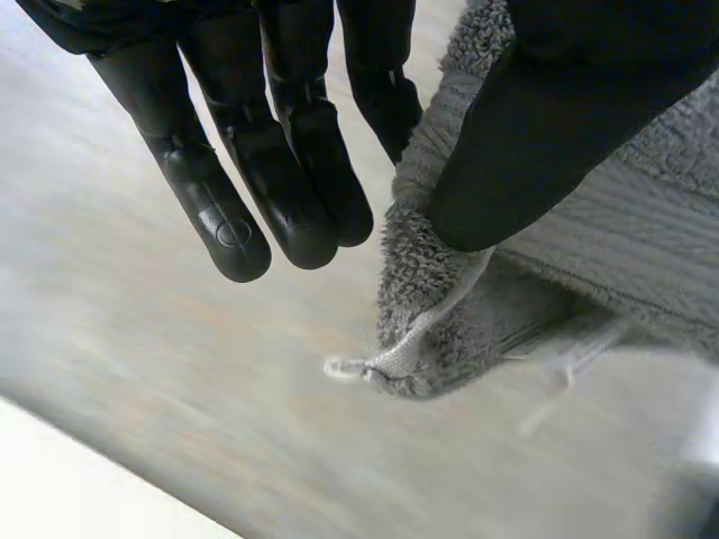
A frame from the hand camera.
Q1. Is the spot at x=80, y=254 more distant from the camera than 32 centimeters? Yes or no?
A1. yes

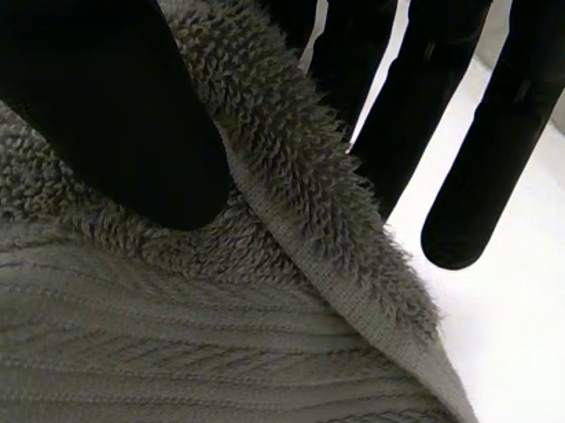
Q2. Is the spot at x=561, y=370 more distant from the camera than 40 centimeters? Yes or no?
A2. no

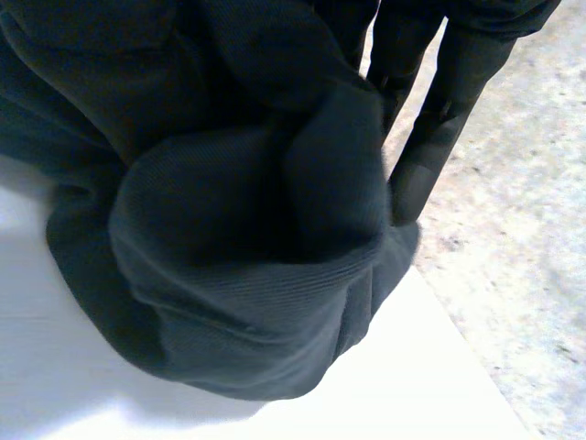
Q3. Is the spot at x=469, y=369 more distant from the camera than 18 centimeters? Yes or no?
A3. yes

